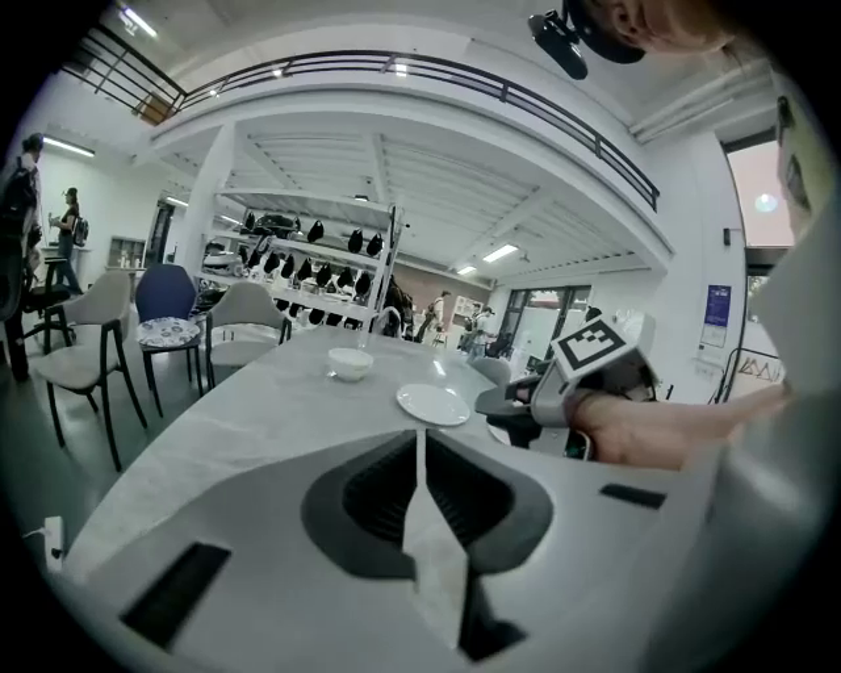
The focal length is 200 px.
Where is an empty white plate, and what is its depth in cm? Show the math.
Position in the image: (434, 404)
Edges: (396, 399), (470, 412)
Size in the image = sqrt((470 - 396)^2 + (412 - 399)^2) = 75 px
Real size: about 15.5 cm
Distance = focal length * real size / size in the image = 200 * 15.5 / 75 = 41.3 cm
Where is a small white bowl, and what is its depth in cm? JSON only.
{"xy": [350, 364], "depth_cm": 38.5}
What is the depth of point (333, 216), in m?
1.713
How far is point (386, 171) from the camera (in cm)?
225.4
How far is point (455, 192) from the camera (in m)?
2.428
